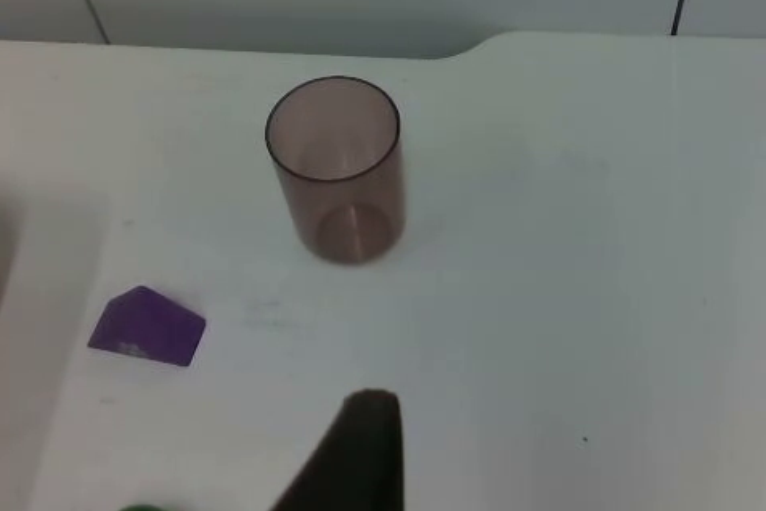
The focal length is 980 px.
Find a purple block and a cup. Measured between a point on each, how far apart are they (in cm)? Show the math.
Purple block: at (142, 323), depth ~ 52.3 cm
Cup: at (334, 127), depth ~ 54.1 cm
Offset across the image ~ 14.5 cm
Depth offset = 54.1 - 52.3 = 1.8 cm
Distance = sqrt(offset across the image**2 + depth offset**2) = sqrt(14.5**2 + 1.8**2) = 14.6 cm
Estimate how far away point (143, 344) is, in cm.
52.4
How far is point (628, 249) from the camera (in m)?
0.573
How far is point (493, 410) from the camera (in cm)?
51.6
